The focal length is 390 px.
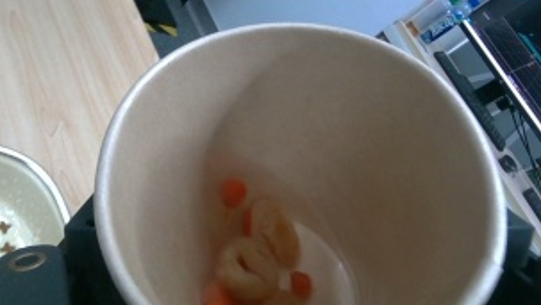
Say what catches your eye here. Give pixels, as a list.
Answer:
- paper cup [297, 202]

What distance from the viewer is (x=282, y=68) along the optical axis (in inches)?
3.82

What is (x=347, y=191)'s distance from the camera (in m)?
0.12

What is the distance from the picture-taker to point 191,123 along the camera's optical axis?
0.309ft

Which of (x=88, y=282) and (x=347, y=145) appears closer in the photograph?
(x=88, y=282)

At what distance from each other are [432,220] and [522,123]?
6.158 ft

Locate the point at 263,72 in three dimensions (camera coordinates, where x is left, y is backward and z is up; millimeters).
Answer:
(2, -97, 20)

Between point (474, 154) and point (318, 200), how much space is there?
62 millimetres

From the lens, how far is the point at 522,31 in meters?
1.52

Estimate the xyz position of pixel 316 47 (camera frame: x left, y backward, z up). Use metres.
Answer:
(-0.011, -0.093, 0.025)

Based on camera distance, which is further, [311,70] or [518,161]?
[518,161]

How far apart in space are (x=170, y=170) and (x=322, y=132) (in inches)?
1.74

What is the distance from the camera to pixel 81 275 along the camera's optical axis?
70 mm

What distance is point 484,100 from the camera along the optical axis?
1.76 metres

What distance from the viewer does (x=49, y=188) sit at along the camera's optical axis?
204mm

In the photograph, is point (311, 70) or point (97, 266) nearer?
point (97, 266)

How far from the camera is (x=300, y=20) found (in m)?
1.54

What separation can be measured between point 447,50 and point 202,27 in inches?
44.04
